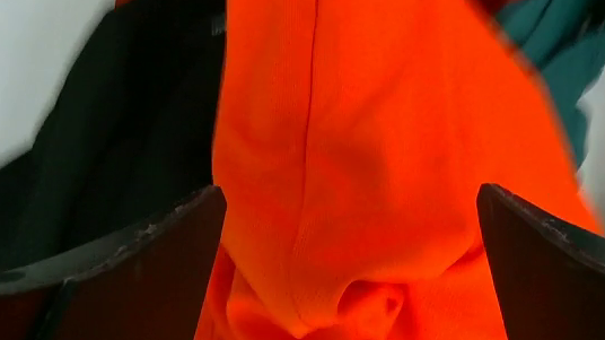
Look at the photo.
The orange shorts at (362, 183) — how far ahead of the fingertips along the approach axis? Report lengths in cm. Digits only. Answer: 2.7
